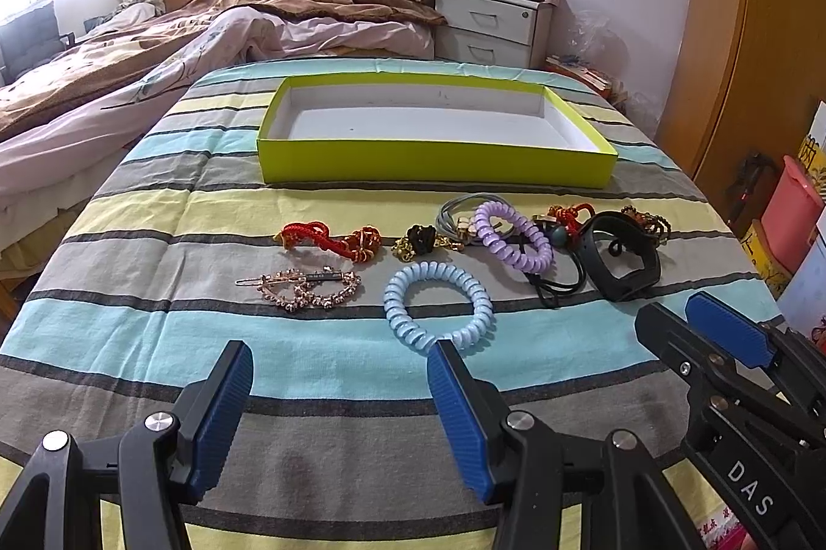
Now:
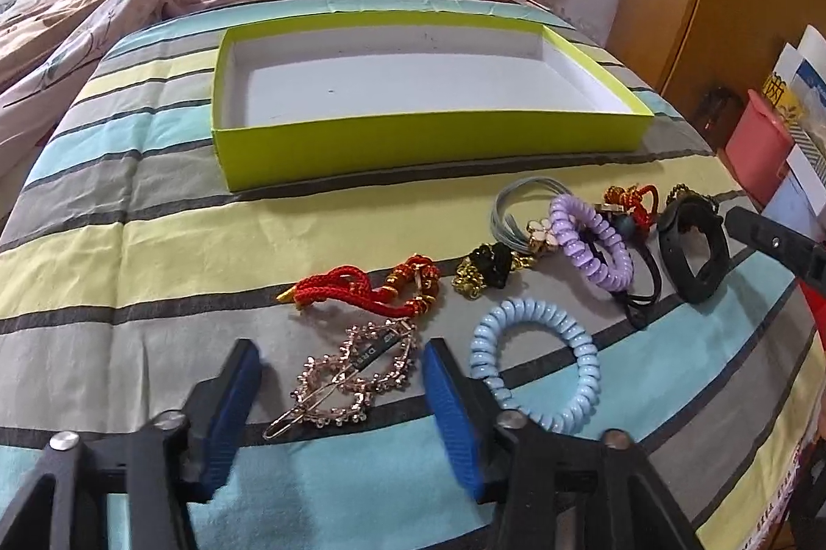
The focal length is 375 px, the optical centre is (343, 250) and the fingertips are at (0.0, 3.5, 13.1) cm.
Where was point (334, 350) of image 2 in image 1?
[295, 270]
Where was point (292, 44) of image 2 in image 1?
[334, 94]
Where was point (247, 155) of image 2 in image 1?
[277, 157]
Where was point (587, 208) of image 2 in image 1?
[518, 215]
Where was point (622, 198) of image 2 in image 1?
[558, 212]
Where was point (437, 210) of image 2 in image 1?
[398, 207]
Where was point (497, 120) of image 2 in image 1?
[461, 150]
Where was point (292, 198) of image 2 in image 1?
[302, 190]
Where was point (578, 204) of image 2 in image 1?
[508, 210]
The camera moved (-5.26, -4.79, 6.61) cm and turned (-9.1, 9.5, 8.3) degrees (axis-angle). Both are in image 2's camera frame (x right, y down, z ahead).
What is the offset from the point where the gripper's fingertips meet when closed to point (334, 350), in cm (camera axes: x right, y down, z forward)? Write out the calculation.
Same point in image 1: (295, 270)
Lens distortion: small
Without the rotation = (295, 270) rotated by (9.1, -9.5, -8.3) degrees = (229, 222)
Disparity in y = 222 − 350 = -128 px
Pixels from centre = 222 − 250 = -28 px
Depth = (focal length × move down − pixels from centre × move ahead) ÷ disparity = (375 × (-4.79) − (-28) × 6.61) ÷ (-128) = (-1796.25 − (-185.08)) ÷ (-128) = -1611.17 ÷ (-128) = 12.6 cm
Right of the camera = (x − centre x) × depth ÷ focal length = (334 − 343) × 12.6 ÷ 375 = -0.3 cm
Down from the camera = (y − centre y) × depth ÷ focal length = (350 − 250) × 12.6 ÷ 375 = 3.4 cm
From the fingertips = (right, down, depth) − fingertips = (-0.3, 3.4, 12.6) − (0.0, 3.5, 13.1) = (-0.3, -0.1, -0.5) cm
Between the fingers? yes
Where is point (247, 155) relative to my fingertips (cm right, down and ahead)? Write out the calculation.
Same point in image 1: (277, 157)
Lens distortion: small
Without the rotation = (277, 157) rotated by (9.1, -9.5, -8.3) degrees = (186, 101)
Disparity in x = 186 − 247 = -61 px
Pixels from centre = 186 − 343 = -157 px
Depth = (focal length × move right − pixels from centre × move ahead) ÷ disparity = (375 × (-5.26) − (-157) × 6.61) ÷ (-61) = (-1972.5 − (-1037.77)) ÷ (-61) = -934.73 ÷ (-61) = 15.3 cm
Right of the camera ≈ -4.0 cm
Down from the camera ≈ -4.0 cm
From the fingertips = (right, down, depth) − fingertips = (-4.0, -4.0, 15.3) − (0.0, 3.5, 13.1) = (-4.0, -7.5, 2.2) cm
Between the fingers? no
